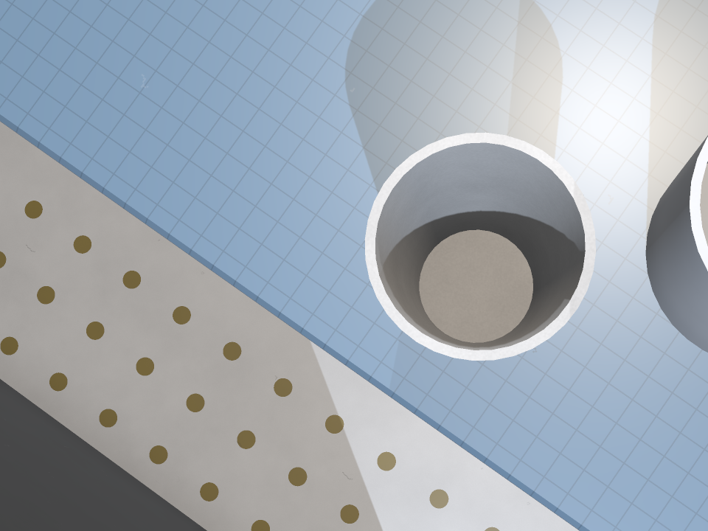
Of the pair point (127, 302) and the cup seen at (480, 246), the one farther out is point (127, 302).
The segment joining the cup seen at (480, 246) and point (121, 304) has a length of 799mm.
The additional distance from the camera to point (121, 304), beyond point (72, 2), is 734mm.
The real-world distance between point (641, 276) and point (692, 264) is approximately 89mm.
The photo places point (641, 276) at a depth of 546mm.
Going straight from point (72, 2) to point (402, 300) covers 187mm.
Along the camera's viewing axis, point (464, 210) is 520mm out.
